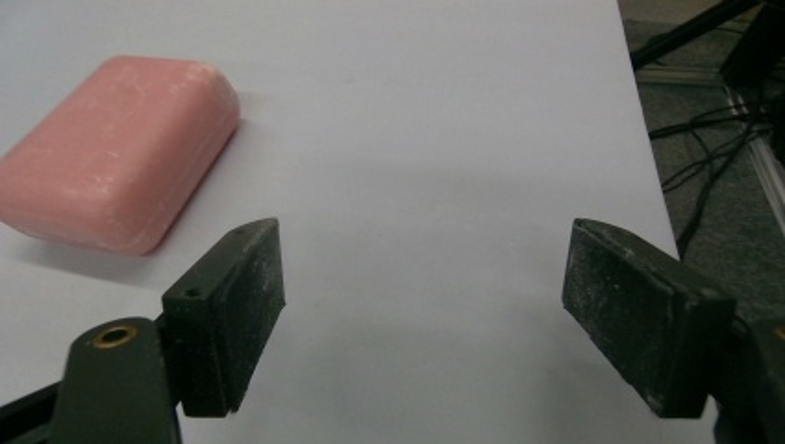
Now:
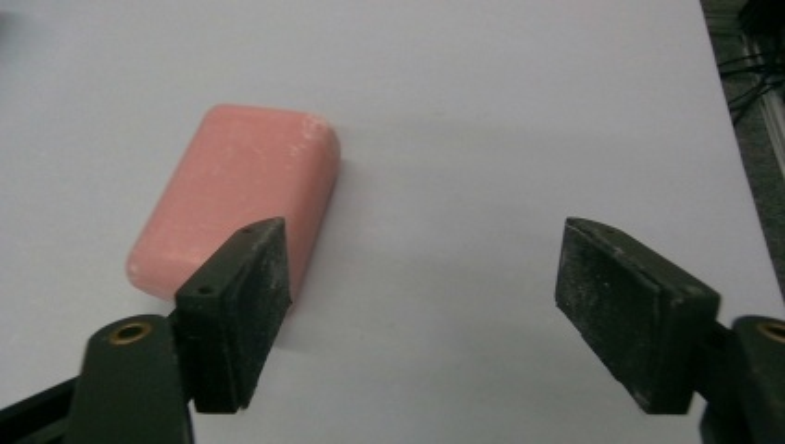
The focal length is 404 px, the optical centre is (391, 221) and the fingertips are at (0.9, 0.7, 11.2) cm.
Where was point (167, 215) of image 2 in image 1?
[35, 142]
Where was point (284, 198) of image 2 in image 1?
[155, 128]
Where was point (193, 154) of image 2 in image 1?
[78, 92]
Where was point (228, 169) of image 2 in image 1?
[105, 103]
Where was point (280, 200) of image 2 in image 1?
[149, 129]
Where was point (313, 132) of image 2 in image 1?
[198, 74]
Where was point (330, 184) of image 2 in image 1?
[224, 136]
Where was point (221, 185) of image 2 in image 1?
[95, 117]
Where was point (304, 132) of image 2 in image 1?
[188, 74]
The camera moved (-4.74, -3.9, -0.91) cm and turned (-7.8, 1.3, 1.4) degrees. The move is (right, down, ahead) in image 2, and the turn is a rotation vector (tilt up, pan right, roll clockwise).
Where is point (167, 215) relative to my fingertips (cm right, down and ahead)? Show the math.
Match in image 1: (35, 142)
Lens distortion: small
With the camera's turn undone = (35, 142) rotated by (7.8, -1.3, -1.4) degrees = (2, 90)
Shift in x = 2 - 167 = -165 px
Pixels from centre = 2 - 391 = -389 px
Depth = (focal length * move right - pixels from centre * move ahead) / shift = (404 * (-4.74) - (-389) * (-0.91)) / (-165) = (-1914.96 - 353.99) / (-165) = -2268.95 / (-165) = 13.8 cm
Right of the camera = (x - centre x) * depth / focal length = (167 - 391) * 13.8 / 404 = -7.7 cm
Down from the camera = (y - centre y) * depth / focal length = (215 - 221) * 13.8 / 404 = -0.2 cm
Offset = (right, down, depth) - fingertips = (-7.7, -0.2, 13.8) - (0.9, 0.7, 11.2) = (-8.6, -0.9, 2.6) cm
If I closed now, would that point be between the fingertips? no
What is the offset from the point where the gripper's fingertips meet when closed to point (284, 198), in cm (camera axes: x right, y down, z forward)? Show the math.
Match in image 1: (155, 128)
Lens distortion: small
With the camera's turn undone = (155, 128) rotated by (7.8, -1.3, -1.4) degrees = (129, 72)
Shift in x = 129 - 284 = -155 px
Pixels from centre = 129 - 391 = -262 px
Depth = (focal length * move right - pixels from centre * move ahead) / shift = (404 * (-4.74) - (-262) * (-0.91)) / (-155) = (-1914.96 - 238.42) / (-155) = -2153.38 / (-155) = 13.9 cm
Right of the camera = (x - centre x) * depth / focal length = (284 - 391) * 13.9 / 404 = -3.7 cm
Down from the camera = (y - centre y) * depth / focal length = (198 - 221) * 13.9 / 404 = -0.8 cm
Offset = (right, down, depth) - fingertips = (-3.7, -0.8, 13.9) - (0.9, 0.7, 11.2) = (-4.6, -1.5, 2.7) cm
If I closed now, would that point be between the fingertips? no
